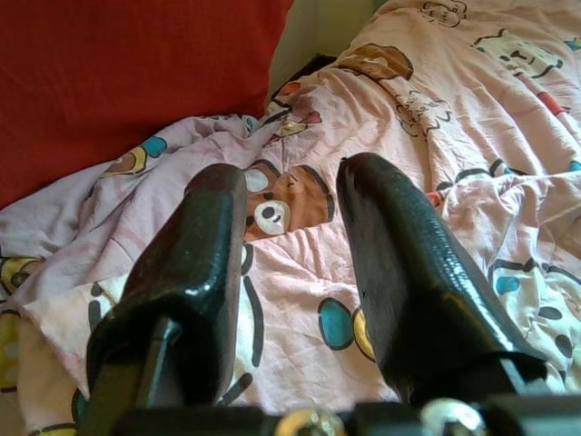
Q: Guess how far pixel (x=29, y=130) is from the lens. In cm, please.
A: 37.6
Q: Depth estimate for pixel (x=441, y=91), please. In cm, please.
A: 69.6
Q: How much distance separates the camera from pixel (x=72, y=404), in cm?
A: 29.1
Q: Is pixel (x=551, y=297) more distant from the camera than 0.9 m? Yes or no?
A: no
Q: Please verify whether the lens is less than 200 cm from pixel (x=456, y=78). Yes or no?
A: yes
